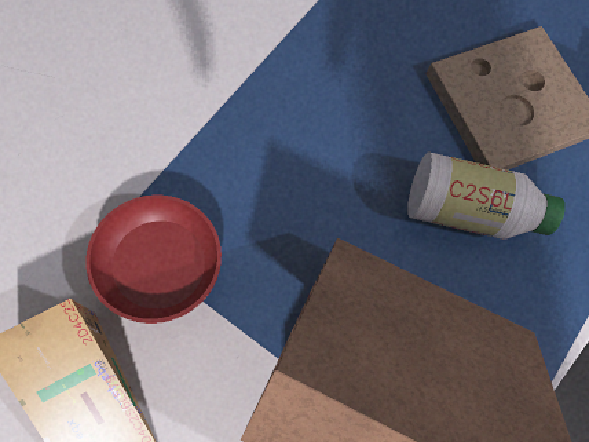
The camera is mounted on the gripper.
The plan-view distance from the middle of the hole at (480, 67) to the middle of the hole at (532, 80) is 0.046 meters.
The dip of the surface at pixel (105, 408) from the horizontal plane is 24°.
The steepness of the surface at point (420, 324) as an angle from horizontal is 45°.
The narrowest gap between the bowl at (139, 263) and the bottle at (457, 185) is 0.147 meters.
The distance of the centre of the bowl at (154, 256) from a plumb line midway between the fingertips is 0.145 meters.
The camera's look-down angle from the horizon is 68°.
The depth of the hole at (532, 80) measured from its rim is 0.009 meters.
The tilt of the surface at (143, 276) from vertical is 90°.
